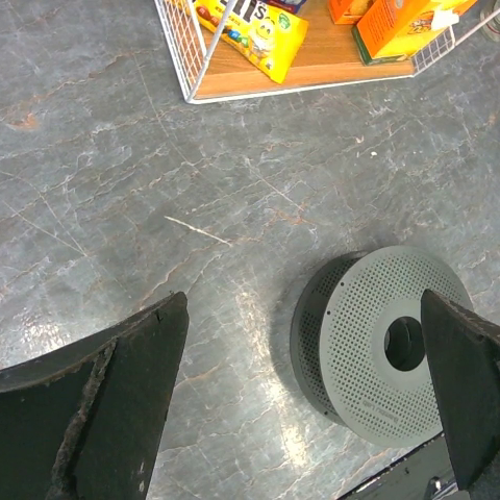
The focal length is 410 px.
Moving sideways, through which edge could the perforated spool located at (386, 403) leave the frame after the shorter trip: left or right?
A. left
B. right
B. right
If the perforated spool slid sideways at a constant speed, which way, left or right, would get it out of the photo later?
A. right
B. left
B. left
